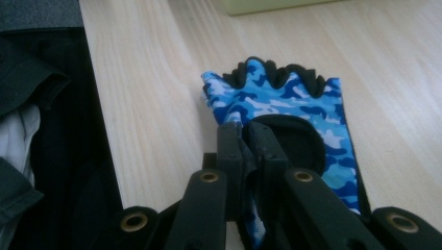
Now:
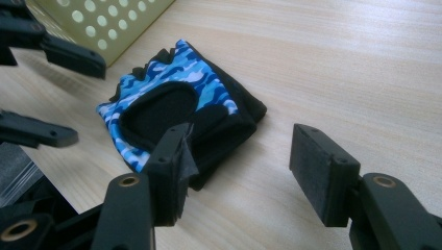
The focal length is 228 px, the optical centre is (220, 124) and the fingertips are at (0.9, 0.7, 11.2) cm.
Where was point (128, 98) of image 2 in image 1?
[255, 102]
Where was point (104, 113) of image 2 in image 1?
[217, 92]
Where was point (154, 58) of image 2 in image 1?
[299, 73]
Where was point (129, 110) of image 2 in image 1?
[253, 124]
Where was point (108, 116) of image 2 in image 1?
[222, 101]
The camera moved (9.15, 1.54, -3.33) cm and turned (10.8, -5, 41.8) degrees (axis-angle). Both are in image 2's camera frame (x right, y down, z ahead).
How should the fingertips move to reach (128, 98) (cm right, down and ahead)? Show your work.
In image 1: (255, 102)
Lens distortion: small
Without the rotation = (255, 102) rotated by (-10.8, 5, -41.8) degrees = (265, 117)
Parallax in x = 265 - 128 = 137 px
Pixels from centre = 265 - 220 = 45 px
Depth = (focal length * move right - pixels from centre * move ahead) / parallax = (228 * 9.15 - 45 * (-3.33)) / 137 = (2086.2 - (-149.85)) / 137 = 2236.05 / 137 = 16.3 cm
Right of the camera = (x - centre x) * depth / focal length = (128 - 220) * 16.3 / 228 = -6.6 cm
Down from the camera = (y - centre y) * depth / focal length = (98 - 124) * 16.3 / 228 = -1.9 cm
Offset = (right, down, depth) - fingertips = (-6.6, -1.9, 16.3) - (0.9, 0.7, 11.2) = (-7.5, -2.6, 5.1) cm
Would closing now pinch that exact spot? no
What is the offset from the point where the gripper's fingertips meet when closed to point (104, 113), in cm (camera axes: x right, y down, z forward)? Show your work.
In image 1: (217, 92)
Lens distortion: small
Without the rotation = (217, 92) rotated by (-10.8, 5, -41.8) degrees = (230, 135)
Parallax in x = 230 - 104 = 126 px
Pixels from centre = 230 - 220 = 10 px
Depth = (focal length * move right - pixels from centre * move ahead) / parallax = (228 * 9.15 - 10 * (-3.33)) / 126 = (2086.2 - (-33.3)) / 126 = 2119.5 / 126 = 16.8 cm
Right of the camera = (x - centre x) * depth / focal length = (104 - 220) * 16.8 / 228 = -8.5 cm
Down from the camera = (y - centre y) * depth / focal length = (113 - 124) * 16.8 / 228 = -0.8 cm
Offset = (right, down, depth) - fingertips = (-8.5, -0.8, 16.8) - (0.9, 0.7, 11.2) = (-9.4, -1.5, 5.6) cm
Would closing now pinch that exact spot? no
